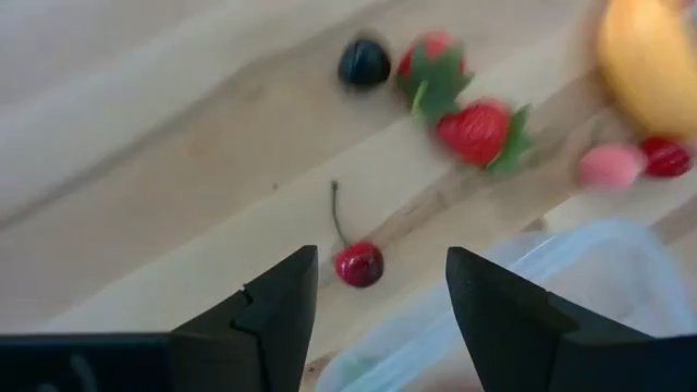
By my estimate, the red cherry seen at (359,262) is 0.188 m from the camera.
The distance between the lens and the dark berry seen at (363,63) is 0.172 m.
The camera is separated from the spot at pixel (389,190) by 0.205 m.
By my estimate, the spot at pixel (575,57) is 0.215 m from the camera.
